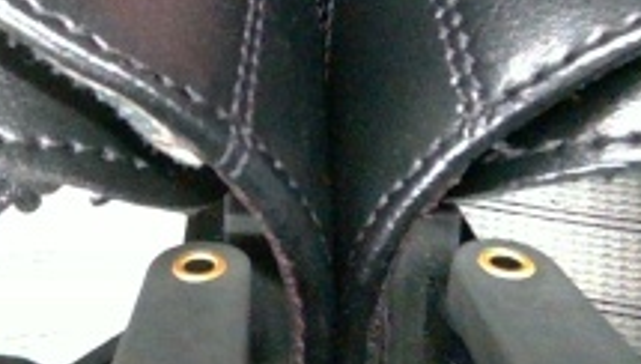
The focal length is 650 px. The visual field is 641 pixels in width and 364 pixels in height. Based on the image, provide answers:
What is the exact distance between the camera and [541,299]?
7.2 centimetres

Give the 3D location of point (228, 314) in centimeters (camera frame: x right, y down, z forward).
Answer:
(-1.0, 1.3, 6.7)

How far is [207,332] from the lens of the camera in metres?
0.065

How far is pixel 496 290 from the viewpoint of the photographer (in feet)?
0.239

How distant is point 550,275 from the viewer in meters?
0.076

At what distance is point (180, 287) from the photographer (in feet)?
0.232

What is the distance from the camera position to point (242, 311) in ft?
0.223

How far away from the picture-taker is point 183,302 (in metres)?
0.068

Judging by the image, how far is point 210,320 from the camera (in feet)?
0.217

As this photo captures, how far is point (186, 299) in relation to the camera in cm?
6.9
